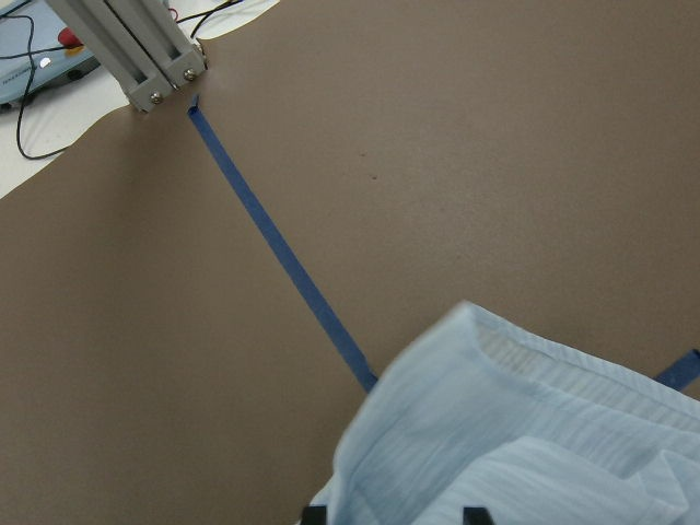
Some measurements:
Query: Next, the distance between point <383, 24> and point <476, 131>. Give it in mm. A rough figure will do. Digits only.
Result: 132
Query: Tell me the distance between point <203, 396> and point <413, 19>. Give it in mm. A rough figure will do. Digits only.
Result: 298
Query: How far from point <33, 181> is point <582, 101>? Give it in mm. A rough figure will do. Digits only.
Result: 422
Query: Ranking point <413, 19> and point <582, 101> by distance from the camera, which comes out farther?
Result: point <413, 19>
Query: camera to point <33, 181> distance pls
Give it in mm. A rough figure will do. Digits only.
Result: 423
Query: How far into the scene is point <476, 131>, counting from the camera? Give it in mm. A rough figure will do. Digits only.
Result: 310
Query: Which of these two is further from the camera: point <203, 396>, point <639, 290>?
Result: point <203, 396>
